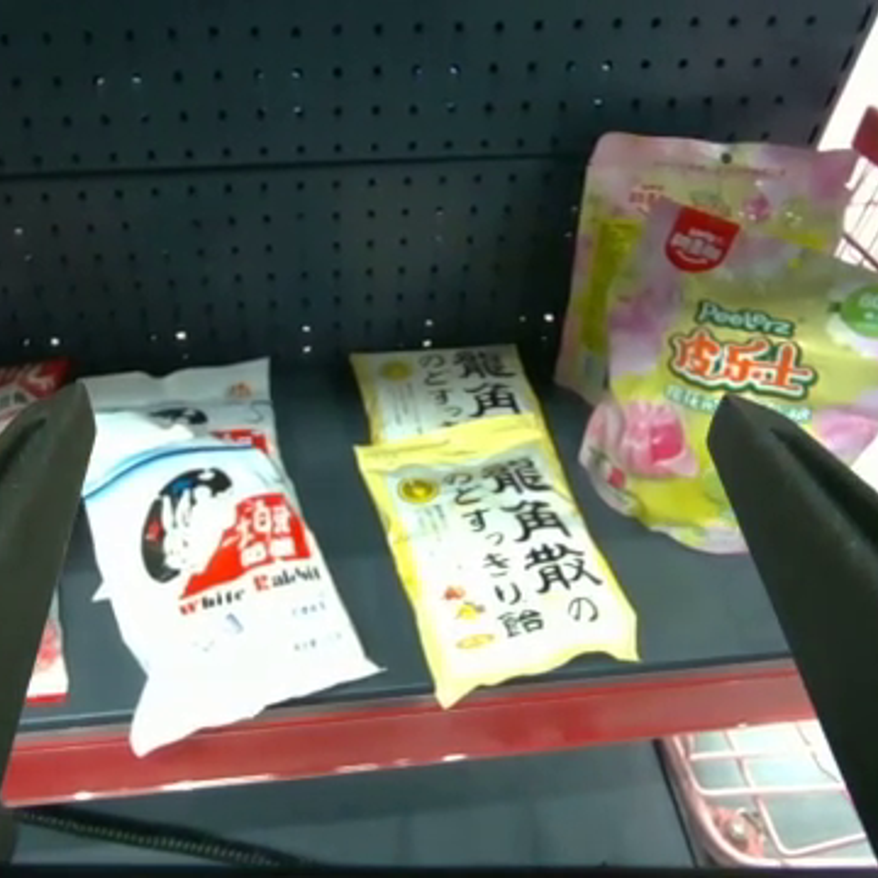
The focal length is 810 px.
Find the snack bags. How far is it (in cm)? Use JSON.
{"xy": [496, 528], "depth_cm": 42.9}
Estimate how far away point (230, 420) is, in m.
0.48
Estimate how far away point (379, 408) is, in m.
0.50
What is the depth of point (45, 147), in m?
0.43
